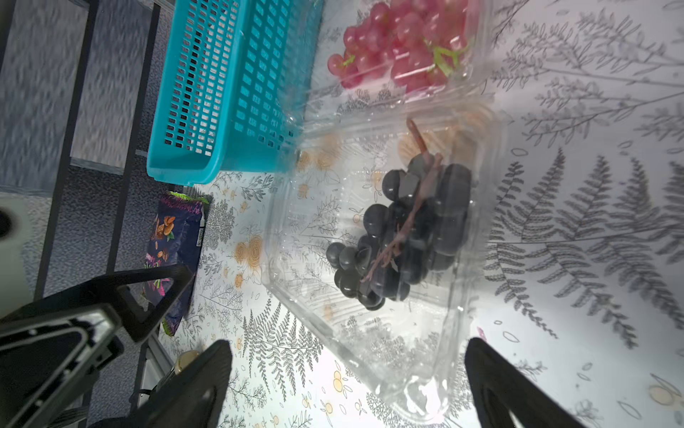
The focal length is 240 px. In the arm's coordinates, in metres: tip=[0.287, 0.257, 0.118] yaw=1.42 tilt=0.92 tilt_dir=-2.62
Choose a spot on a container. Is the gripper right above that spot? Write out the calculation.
Container: pixel (397, 341)
Where the gripper would land: (438, 315)
Error right in the picture ≈ -0.034 m
Error up in the picture ≈ -0.021 m
Picture right, in the arm's axes = (cos(yaw), sin(yaw)) = (cos(1.42), sin(1.42)) = (0.150, 0.989)
Picture up, in the arm's axes = (-sin(yaw), cos(yaw)) = (-0.989, 0.150)
Move = error right × picture right + error up × picture up = -0.034 × (0.150, 0.989) + (-0.021) × (-0.989, 0.150) = (0.016, -0.037) m
New position = tip + move = (0.287, 0.257) + (0.016, -0.037) = (0.303, 0.220) m
Distance to move = √(0.016² + (-0.037)²) = 0.040 m
Lined up (within 0.02 m)? 0.040 ≥ 0.02, so no
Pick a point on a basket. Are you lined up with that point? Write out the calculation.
Basket: pixel (222, 127)
Where the gripper would land: (438, 315)
Error right in the picture ≈ -0.132 m
Error up in the picture ≈ 0.140 m
Picture right, in the arm's axes = (cos(yaw), sin(yaw)) = (cos(1.42), sin(1.42)) = (0.150, 0.989)
Picture up, in the arm's axes = (-sin(yaw), cos(yaw)) = (-0.989, 0.150)
Move = error right × picture right + error up × picture up = -0.132 × (0.150, 0.989) + 0.140 × (-0.989, 0.150) = (-0.158, -0.110) m
New position = tip + move = (0.287, 0.257) + (-0.158, -0.110) = (0.129, 0.147) m
Distance to move = √((-0.158)² + (-0.110)²) = 0.193 m
Lined up (within 0.02 m)? 0.193 ≥ 0.02, so no
